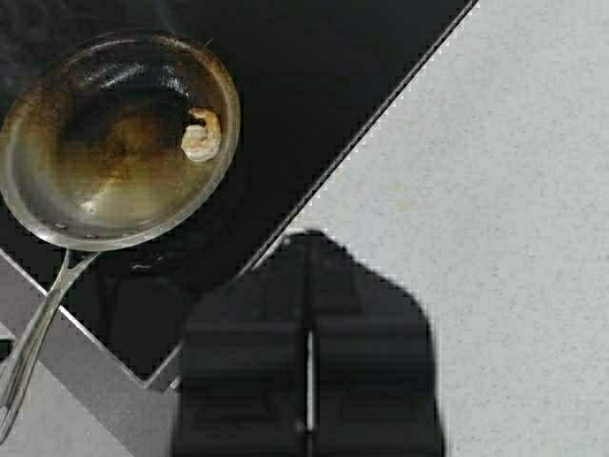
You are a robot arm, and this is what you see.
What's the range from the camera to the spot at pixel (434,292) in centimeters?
41.7 centimeters
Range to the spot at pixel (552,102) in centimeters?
46.4 centimeters
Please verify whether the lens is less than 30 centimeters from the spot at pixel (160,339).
no
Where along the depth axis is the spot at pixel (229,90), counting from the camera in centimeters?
47.7 centimeters
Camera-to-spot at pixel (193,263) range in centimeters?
44.9 centimeters
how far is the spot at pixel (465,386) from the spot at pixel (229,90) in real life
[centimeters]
27.9 centimeters
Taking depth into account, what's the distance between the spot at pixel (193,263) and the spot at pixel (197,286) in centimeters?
1.8 centimeters
